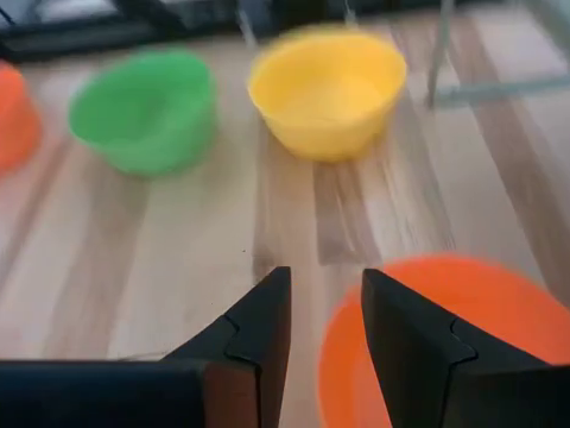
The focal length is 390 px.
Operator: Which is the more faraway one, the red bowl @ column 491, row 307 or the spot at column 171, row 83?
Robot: The spot at column 171, row 83
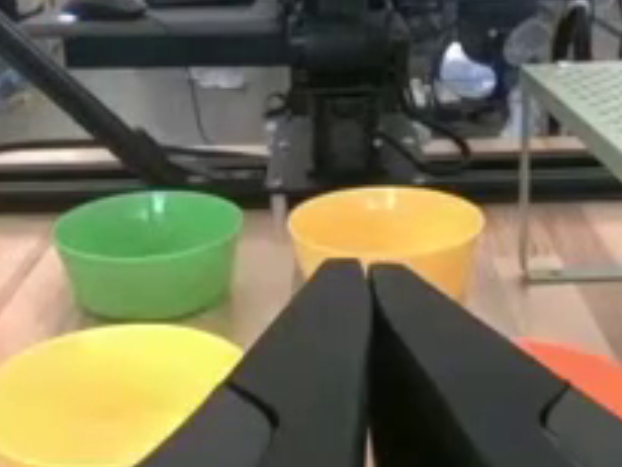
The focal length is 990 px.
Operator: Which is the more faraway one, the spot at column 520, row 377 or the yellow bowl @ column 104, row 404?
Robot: The yellow bowl @ column 104, row 404
